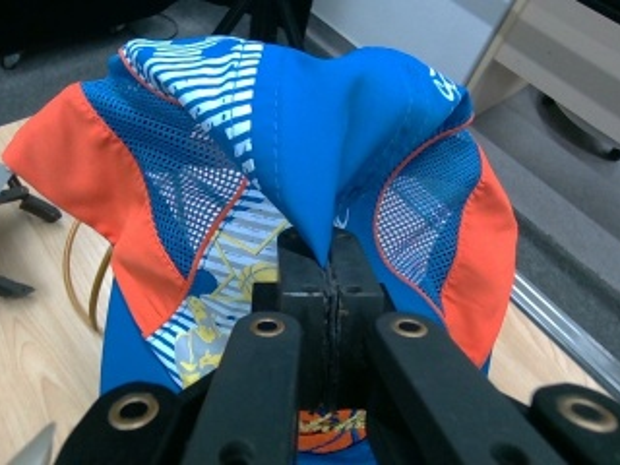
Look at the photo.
### Checking: how far is the spot at <295, 183> from my camera right now in metres? Tell me briefly.
Close to 0.094 m.

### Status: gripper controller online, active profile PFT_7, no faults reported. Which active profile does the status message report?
The active profile is PFT_7.

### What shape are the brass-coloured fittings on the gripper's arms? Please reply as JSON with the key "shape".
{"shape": "round"}

### Measured from the camera, is the point at <543, 287> farther than the point at <152, 279>?
yes

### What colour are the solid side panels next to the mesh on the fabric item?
The solid side panels next to the mesh are orange.

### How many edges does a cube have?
A cube has twelve edges.

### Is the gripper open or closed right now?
The gripper is closed, with its jaws pinched together on the fabric.

